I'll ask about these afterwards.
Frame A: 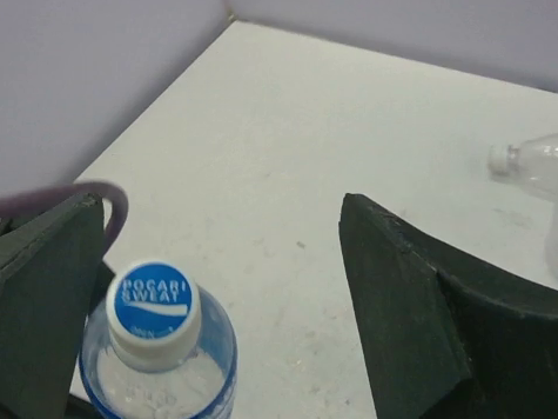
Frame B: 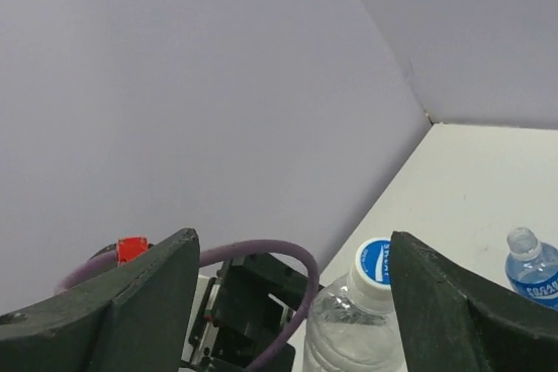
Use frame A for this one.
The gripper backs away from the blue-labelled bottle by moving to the right.
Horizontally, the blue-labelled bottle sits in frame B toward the right.
